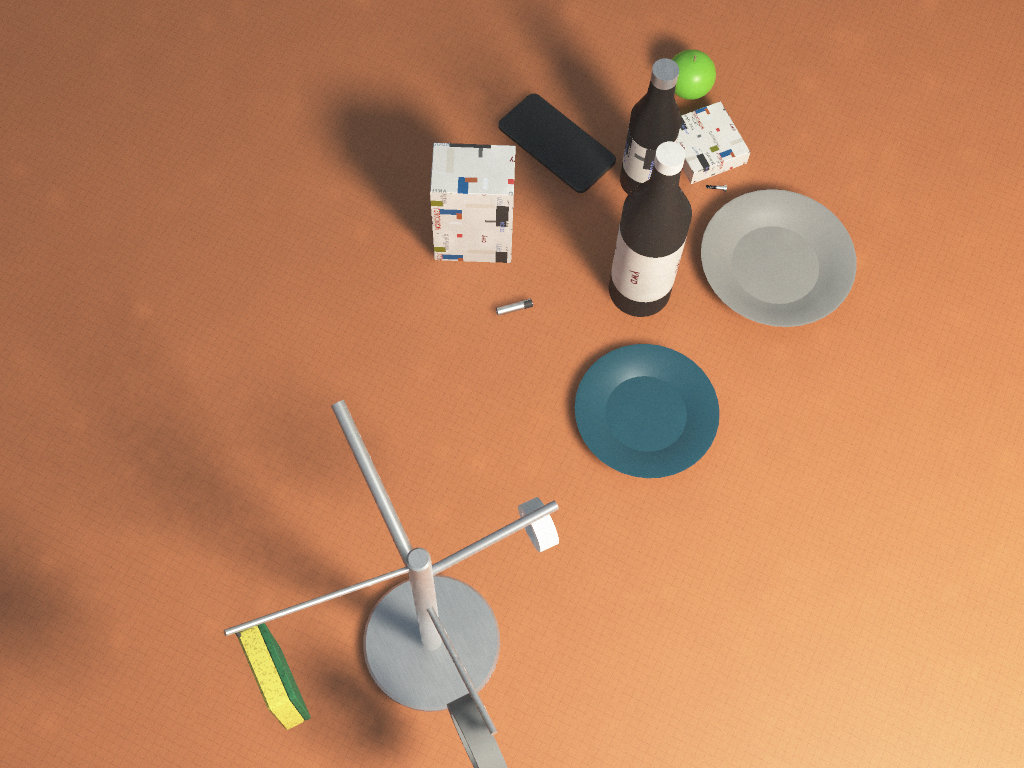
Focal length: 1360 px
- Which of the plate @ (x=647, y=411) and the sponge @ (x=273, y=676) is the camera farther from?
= plate
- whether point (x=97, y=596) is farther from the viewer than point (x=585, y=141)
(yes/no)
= No.
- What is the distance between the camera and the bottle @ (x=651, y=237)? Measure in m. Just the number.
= 1.47
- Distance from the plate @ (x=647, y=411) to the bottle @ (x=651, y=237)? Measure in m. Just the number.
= 0.23
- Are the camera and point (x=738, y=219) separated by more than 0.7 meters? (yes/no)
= Yes.
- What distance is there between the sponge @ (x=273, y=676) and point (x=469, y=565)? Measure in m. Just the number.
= 0.44
